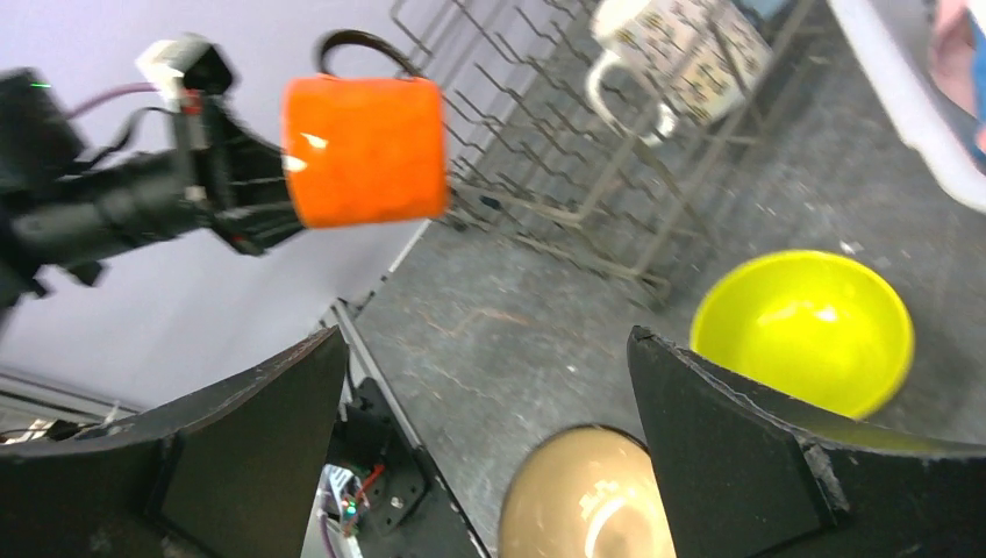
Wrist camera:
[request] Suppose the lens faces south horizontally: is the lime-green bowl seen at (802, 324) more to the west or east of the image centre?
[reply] west
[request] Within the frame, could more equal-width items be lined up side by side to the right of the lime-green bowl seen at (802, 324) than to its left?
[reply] no
